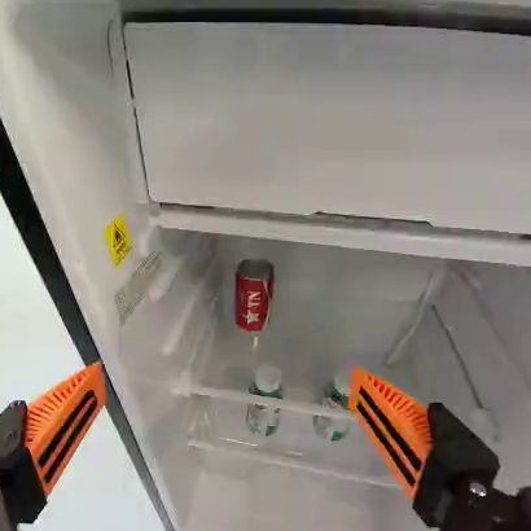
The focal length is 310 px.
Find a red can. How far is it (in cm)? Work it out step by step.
Location: (254, 272)
Endpoints: (252, 331), (255, 259)
Apparent size = √((255 - 252)² + (331 - 259)²) = 72 px
Real size ≈ 11.1 cm
Depth = focal length · real size / apparent size = 310 · 11.1 / 72 = 47.8 cm
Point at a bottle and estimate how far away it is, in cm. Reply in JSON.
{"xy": [329, 428], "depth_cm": 50.8}
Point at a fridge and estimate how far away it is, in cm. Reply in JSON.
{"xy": [413, 148], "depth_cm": 18.2}
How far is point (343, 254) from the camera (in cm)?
53.3
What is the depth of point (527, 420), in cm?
31.7
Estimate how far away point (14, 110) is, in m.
0.138
